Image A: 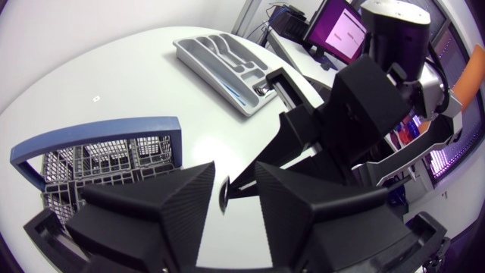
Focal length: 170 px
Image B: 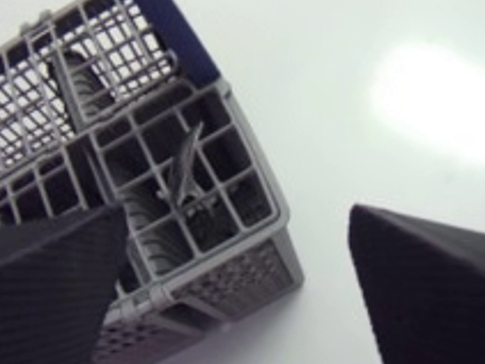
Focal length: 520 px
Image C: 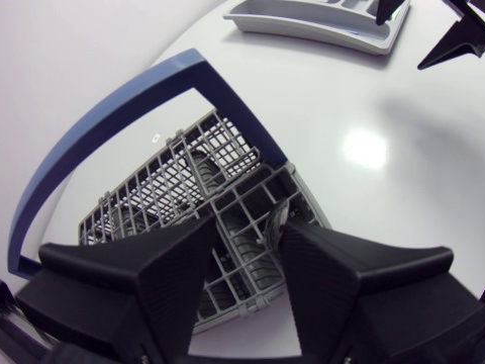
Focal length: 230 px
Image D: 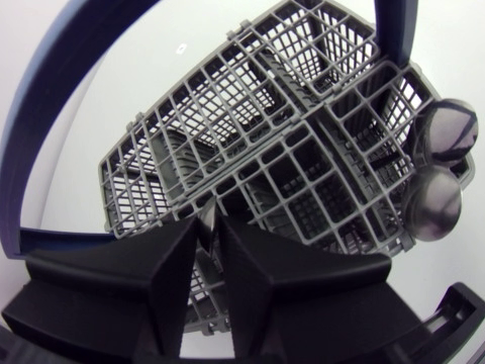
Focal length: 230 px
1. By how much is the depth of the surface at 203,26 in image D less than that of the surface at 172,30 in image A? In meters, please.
0.363 m
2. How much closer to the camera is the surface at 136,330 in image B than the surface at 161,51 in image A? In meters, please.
0.327 m
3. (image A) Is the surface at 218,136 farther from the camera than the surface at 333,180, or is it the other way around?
the surface at 218,136
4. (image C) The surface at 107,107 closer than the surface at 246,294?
yes
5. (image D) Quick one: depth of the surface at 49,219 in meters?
0.456 m
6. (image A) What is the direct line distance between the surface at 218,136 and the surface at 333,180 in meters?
0.332 m
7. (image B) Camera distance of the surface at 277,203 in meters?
0.176 m
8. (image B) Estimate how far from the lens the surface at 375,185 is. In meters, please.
0.295 m
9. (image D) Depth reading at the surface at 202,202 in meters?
0.124 m
